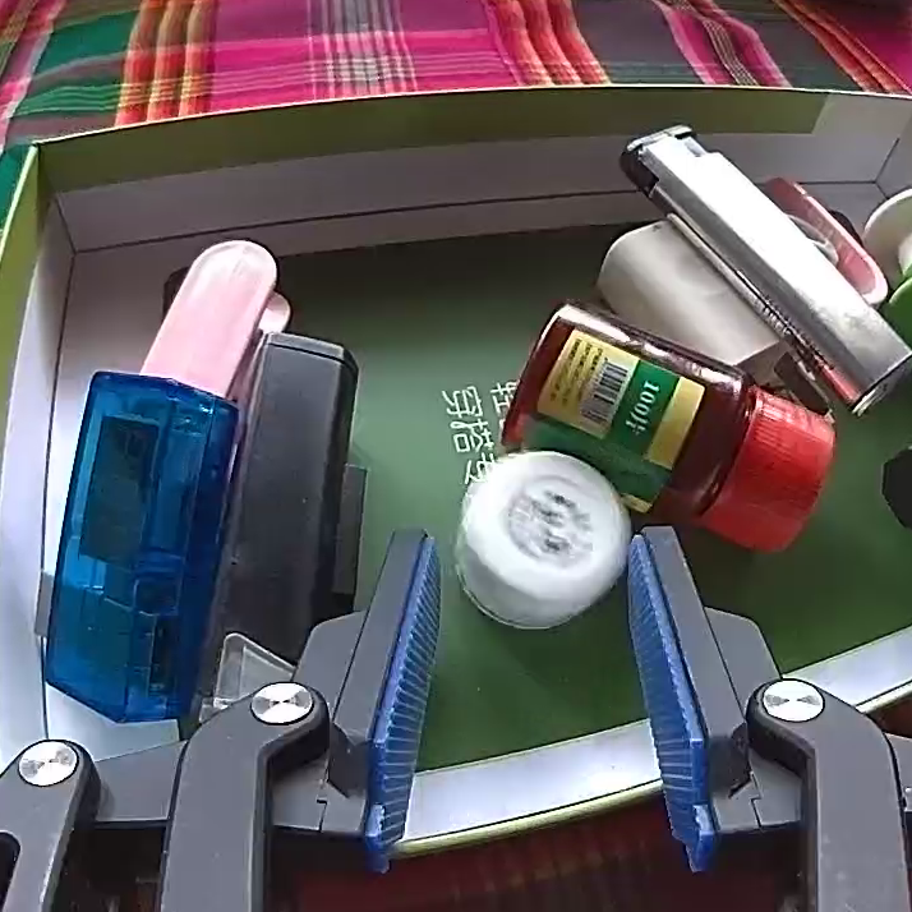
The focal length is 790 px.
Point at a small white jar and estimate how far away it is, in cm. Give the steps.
Location: (542, 537)
Edge pixels: (521, 628), (562, 453)
Span in pixels = √((562 − 521)² + (628 − 453)²) = 180 px
Actual span ≈ 3.0 cm
Depth = focal length × actual span ÷ span in pixels = 790 × 3.0 ÷ 180 = 13.2 cm
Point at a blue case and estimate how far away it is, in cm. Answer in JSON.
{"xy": [133, 530], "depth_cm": 10.5}
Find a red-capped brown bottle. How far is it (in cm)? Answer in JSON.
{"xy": [663, 428], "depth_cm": 13.0}
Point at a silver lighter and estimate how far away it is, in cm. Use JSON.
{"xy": [765, 262], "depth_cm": 15.7}
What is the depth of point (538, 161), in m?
0.190
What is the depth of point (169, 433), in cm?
10.9
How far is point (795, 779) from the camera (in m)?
0.070
